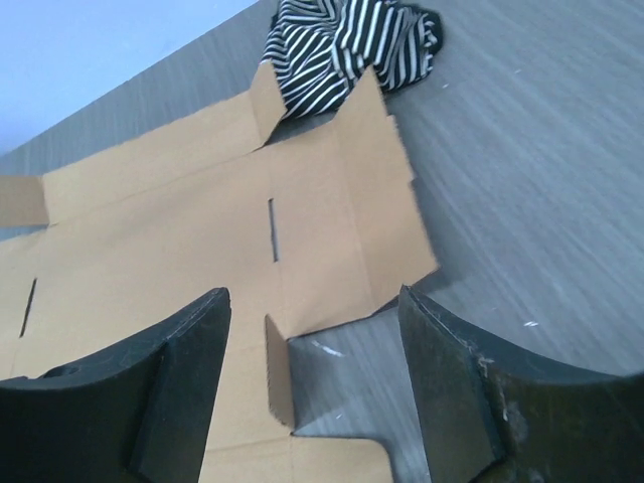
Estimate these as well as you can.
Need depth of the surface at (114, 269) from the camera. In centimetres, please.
35.7 cm.
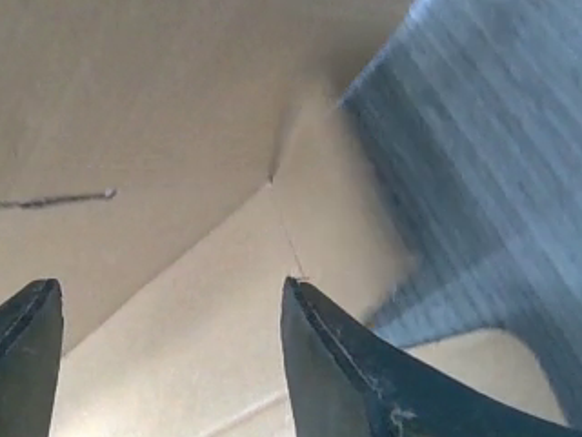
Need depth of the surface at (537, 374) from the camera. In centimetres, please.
16.2 cm.
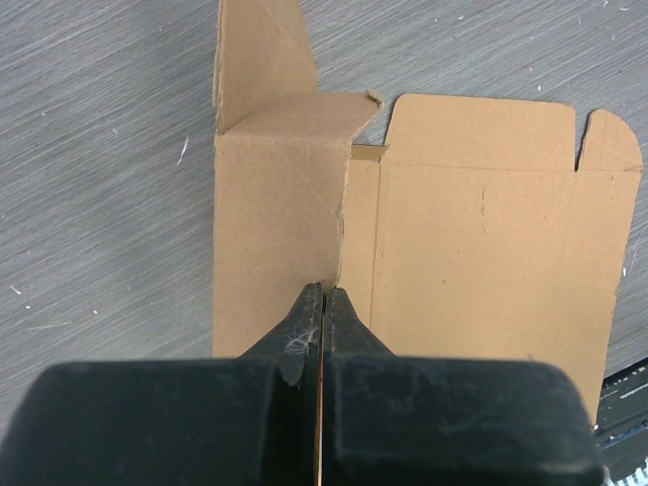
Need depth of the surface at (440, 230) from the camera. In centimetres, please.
35.3 cm.
